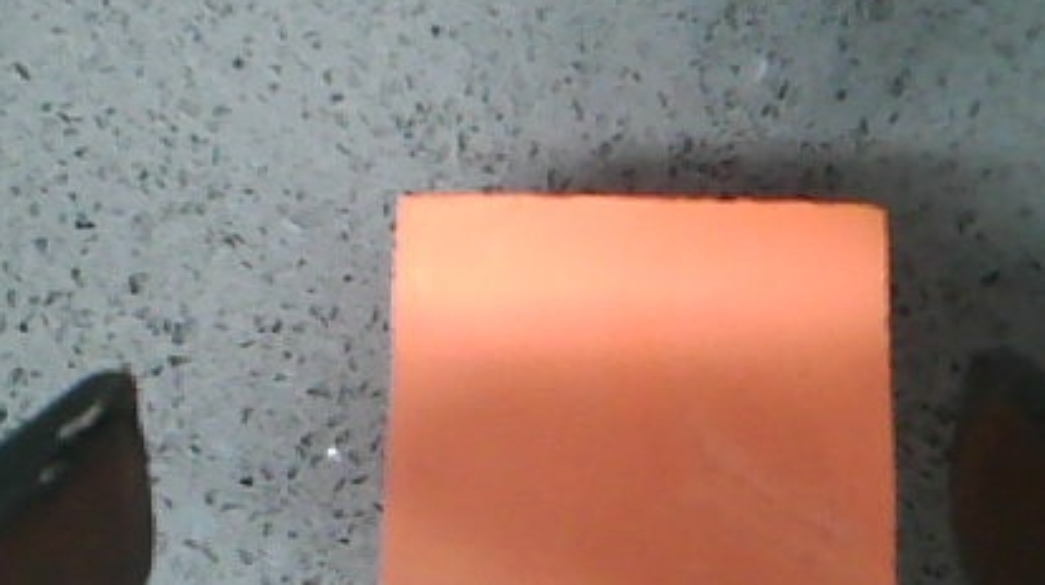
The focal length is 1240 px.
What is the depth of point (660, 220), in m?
0.15
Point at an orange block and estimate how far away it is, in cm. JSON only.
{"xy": [642, 548], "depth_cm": 14.2}
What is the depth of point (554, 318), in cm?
14.9
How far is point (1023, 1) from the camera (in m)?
0.22
